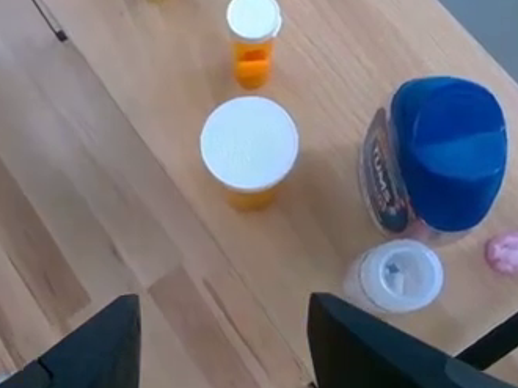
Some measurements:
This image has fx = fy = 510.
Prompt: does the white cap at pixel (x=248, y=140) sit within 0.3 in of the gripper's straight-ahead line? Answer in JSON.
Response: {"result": false}

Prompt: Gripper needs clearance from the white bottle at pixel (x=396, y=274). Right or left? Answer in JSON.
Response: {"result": "left"}

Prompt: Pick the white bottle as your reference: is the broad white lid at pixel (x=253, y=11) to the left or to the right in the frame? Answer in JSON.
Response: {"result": "left"}

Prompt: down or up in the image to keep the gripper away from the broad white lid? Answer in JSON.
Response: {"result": "down"}

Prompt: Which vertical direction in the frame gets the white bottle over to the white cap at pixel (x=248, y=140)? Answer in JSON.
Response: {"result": "up"}

